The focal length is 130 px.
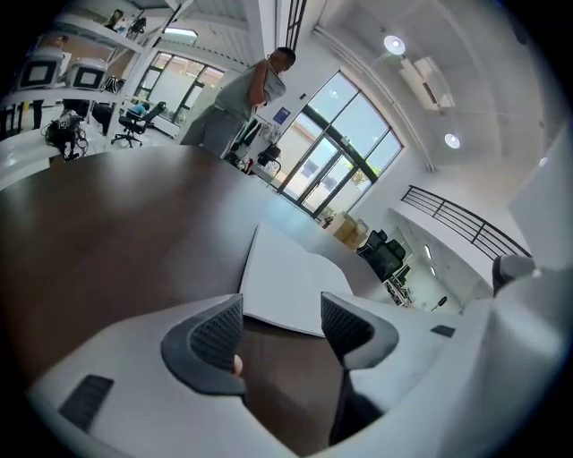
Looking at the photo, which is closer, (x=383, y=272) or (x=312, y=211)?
(x=383, y=272)

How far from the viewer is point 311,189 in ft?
14.67

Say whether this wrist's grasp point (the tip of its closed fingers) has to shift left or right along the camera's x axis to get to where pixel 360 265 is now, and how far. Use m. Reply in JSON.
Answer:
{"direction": "right", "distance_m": 0.405}

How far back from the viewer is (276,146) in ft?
10.47

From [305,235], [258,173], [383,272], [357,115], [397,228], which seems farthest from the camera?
[397,228]

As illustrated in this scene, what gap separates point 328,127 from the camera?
3.46m

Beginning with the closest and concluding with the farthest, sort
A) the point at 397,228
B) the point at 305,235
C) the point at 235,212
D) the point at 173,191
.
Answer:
the point at 173,191, the point at 235,212, the point at 305,235, the point at 397,228

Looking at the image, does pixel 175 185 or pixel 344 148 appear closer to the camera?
pixel 175 185

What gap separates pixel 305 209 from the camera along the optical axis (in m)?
4.86

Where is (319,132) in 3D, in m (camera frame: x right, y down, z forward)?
(1.036, -2.940, 3.563)

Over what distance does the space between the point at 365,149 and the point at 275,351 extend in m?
5.48

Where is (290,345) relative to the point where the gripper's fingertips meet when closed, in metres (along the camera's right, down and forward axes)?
(0.000, 0.115, 0.050)

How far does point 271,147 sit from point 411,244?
7.92 m

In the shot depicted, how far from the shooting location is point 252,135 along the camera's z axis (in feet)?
9.60

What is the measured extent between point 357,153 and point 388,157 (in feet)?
4.57

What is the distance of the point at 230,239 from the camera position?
0.790ft

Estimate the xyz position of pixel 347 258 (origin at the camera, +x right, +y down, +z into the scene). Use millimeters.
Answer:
(304, 146, 616)

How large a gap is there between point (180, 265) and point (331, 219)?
15.626ft

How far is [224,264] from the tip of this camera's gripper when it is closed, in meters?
0.13

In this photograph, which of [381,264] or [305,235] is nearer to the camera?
[305,235]

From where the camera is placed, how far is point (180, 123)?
2.97 m

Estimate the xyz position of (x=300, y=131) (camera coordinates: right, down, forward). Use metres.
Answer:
(0.453, -2.897, 3.520)

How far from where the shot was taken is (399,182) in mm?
4124

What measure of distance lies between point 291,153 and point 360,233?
11.058 ft

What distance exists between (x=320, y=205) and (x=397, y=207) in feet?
10.13

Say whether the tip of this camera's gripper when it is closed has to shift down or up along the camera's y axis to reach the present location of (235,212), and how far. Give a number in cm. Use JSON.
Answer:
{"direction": "up", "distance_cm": 9.3}

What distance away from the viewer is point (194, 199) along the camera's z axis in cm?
24.5
